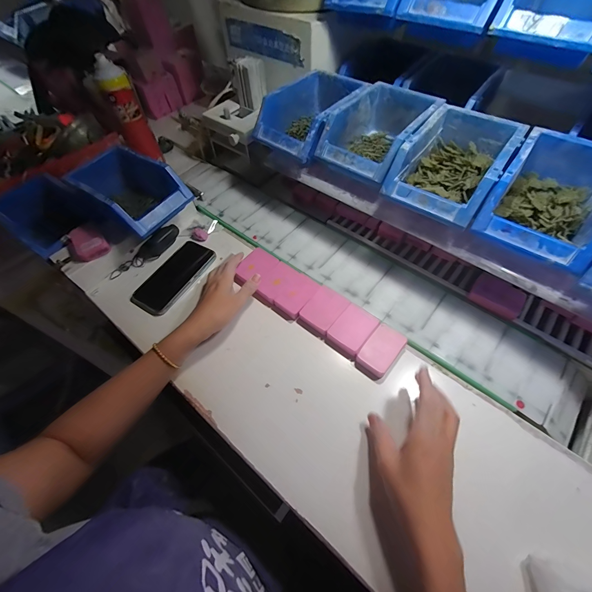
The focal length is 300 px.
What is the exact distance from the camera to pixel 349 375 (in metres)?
0.415

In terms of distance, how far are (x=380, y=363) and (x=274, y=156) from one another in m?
0.397

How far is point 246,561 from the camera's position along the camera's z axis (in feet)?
1.100

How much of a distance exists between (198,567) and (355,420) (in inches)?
8.61

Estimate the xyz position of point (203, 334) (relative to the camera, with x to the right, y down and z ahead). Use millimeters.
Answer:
(-128, 53, 411)

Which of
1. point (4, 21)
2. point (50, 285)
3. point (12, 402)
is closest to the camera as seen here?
point (50, 285)

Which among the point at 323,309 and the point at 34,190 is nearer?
the point at 323,309

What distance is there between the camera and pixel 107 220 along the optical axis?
55.7 cm

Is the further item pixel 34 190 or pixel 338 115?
pixel 34 190

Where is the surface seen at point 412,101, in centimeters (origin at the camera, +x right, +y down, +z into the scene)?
(18.9, -31.4, 47.8)

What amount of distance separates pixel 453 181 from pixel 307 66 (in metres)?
0.355

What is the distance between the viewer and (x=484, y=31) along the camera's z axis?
14.68 inches

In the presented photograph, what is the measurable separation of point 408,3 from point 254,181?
1.261 feet

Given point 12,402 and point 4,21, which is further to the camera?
point 12,402

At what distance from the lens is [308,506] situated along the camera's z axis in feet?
1.101

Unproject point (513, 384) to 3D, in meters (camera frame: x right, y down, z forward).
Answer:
(0.289, 0.117, 0.392)

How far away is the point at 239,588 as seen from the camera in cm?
26.5

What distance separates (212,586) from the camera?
24.5 cm

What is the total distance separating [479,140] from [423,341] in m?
0.312

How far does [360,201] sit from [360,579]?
0.465 metres

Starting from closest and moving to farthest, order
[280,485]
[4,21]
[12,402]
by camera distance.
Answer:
[280,485]
[4,21]
[12,402]

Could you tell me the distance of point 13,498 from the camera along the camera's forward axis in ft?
0.720

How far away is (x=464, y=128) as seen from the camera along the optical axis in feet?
1.451
